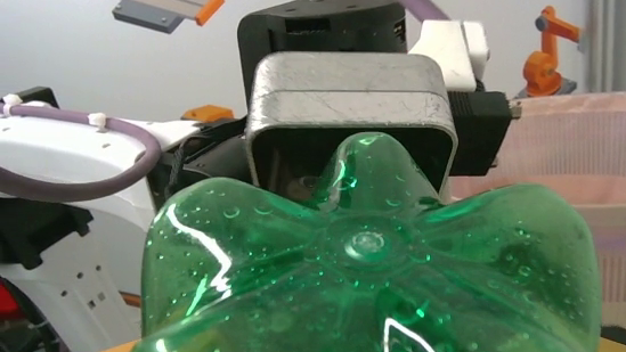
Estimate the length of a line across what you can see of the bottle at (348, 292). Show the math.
Actual size: about 7.3 cm
Edges: (143, 292), (599, 292)
Apparent size = 599 - 143 = 456 px
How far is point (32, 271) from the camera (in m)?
0.355
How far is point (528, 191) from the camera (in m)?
0.080
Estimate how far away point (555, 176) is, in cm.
57.7
